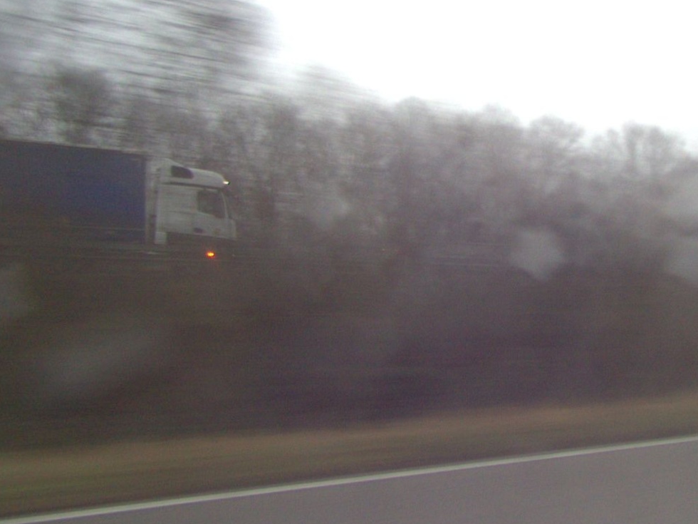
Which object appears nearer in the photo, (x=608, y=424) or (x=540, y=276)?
(x=608, y=424)

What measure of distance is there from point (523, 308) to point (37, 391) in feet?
23.9

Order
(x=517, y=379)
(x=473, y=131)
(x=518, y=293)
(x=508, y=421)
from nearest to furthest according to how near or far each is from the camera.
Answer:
(x=508, y=421)
(x=517, y=379)
(x=518, y=293)
(x=473, y=131)

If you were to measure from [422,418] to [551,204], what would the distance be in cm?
530

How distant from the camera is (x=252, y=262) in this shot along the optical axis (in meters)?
10.4

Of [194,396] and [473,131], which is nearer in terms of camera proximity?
[194,396]

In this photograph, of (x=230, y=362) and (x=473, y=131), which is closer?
(x=230, y=362)

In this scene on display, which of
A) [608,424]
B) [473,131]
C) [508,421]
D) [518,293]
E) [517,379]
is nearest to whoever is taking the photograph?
[608,424]

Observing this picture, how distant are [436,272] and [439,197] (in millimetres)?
1196

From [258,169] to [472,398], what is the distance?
191 inches

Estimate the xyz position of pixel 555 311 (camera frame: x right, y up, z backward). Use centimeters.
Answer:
(358, -82, -1179)

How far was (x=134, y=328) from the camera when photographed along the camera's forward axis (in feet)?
39.3

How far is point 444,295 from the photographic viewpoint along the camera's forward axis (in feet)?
38.8

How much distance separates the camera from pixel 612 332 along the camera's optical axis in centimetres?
1147

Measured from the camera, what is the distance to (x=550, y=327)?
11.6 meters

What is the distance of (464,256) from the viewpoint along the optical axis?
12071 millimetres

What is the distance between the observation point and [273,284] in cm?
1054

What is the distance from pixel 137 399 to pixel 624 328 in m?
9.53

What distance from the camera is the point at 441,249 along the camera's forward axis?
11.1 m

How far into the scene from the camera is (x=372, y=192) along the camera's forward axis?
1258 centimetres

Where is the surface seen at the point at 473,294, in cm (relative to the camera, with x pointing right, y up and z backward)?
(221, -55, -1231)

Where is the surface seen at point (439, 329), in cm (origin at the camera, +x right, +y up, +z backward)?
(144, -103, -1109)

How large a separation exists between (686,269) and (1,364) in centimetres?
1109
